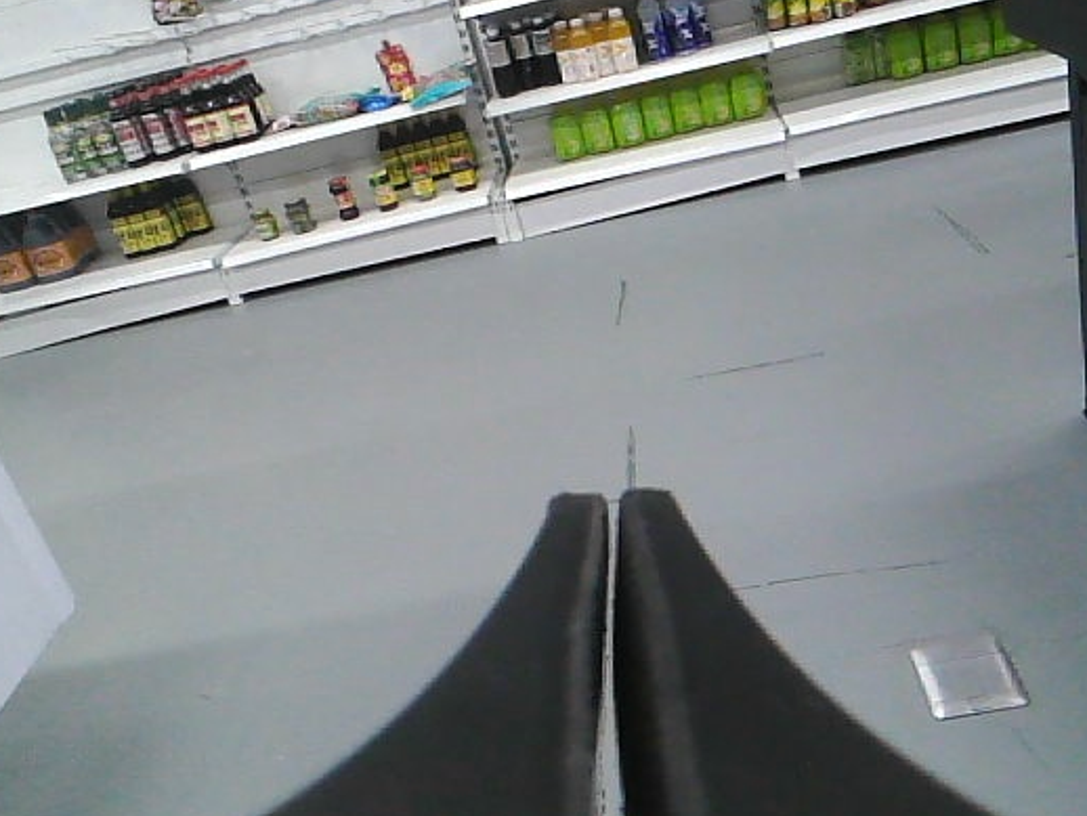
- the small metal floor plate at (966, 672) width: 0.113 m.
